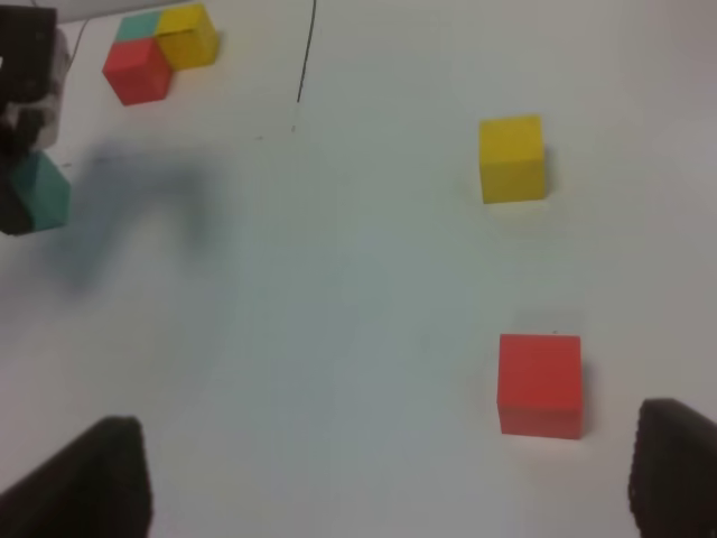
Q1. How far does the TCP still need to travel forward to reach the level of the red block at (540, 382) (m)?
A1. About 0.167 m along the axis.

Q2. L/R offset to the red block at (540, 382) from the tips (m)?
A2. 0.085 m to the right to line up with the red block at (540, 382).

